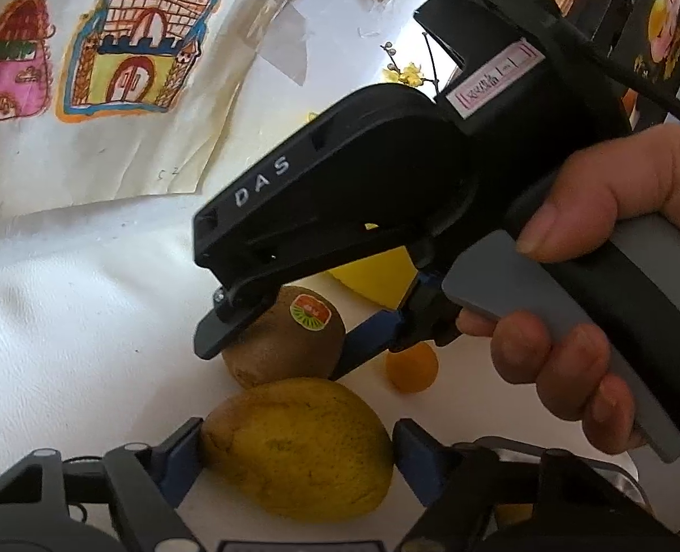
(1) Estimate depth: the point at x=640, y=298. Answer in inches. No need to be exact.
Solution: 3
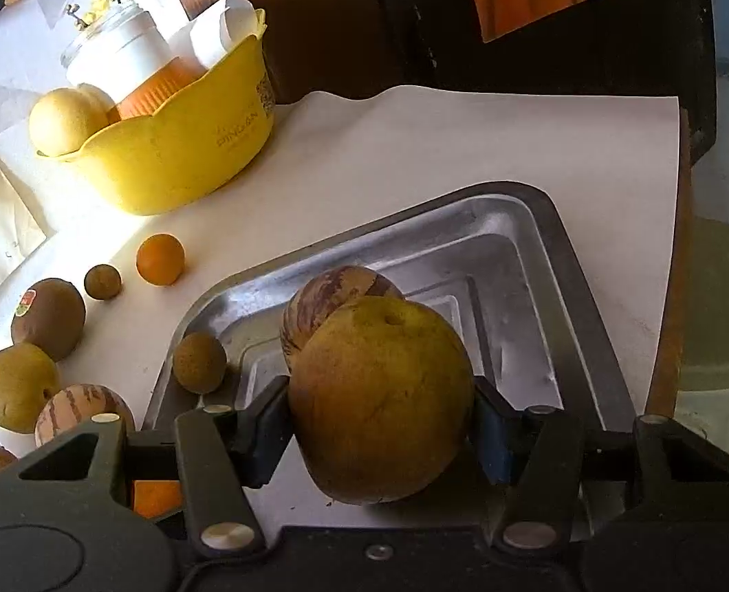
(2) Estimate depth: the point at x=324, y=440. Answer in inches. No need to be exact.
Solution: 5
